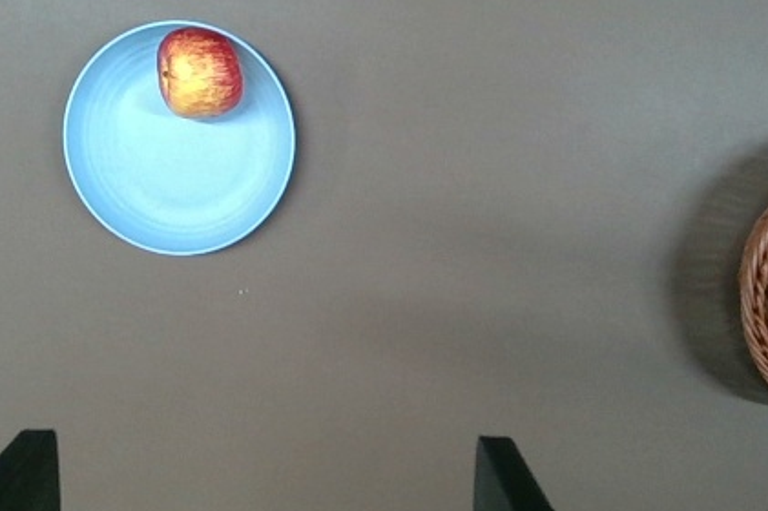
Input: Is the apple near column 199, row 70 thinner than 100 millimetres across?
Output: Yes.
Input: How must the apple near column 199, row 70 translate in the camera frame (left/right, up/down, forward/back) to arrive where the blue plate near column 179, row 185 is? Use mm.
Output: Left by 30 millimetres / down by 87 millimetres / forward by 77 millimetres.
